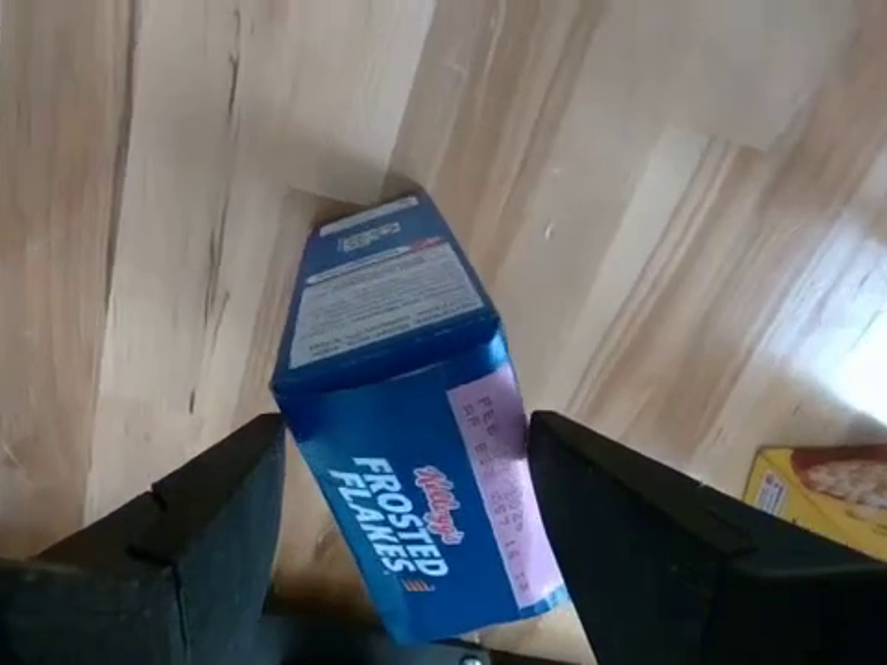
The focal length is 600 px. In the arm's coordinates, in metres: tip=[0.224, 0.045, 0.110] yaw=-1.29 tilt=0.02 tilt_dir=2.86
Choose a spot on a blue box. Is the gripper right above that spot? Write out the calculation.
Blue box: pixel (394, 333)
Spot straight below the gripper: (415, 434)
Error right in the picture ≈ -0.005 m
Error up in the picture ≈ 0.020 m
Picture right, in the arm's axes = (cos(yaw), sin(yaw)) = (cos(-1.29), sin(-1.29)) = (0.277, -0.961)
Picture up, in the arm's axes = (-sin(yaw), cos(yaw)) = (0.961, 0.277)
Move = error right × picture right + error up × picture up = -0.005 × (0.277, -0.961) + 0.020 × (0.961, 0.277) = (0.018, 0.010) m
Goal = tip + move = (0.224, 0.045) + (0.018, 0.010) = (0.242, 0.055) m
Length of the move = √(0.018² + 0.010²) = 0.021 m
Lined up (within 0.02 m)? 0.021 ≥ 0.02, so no
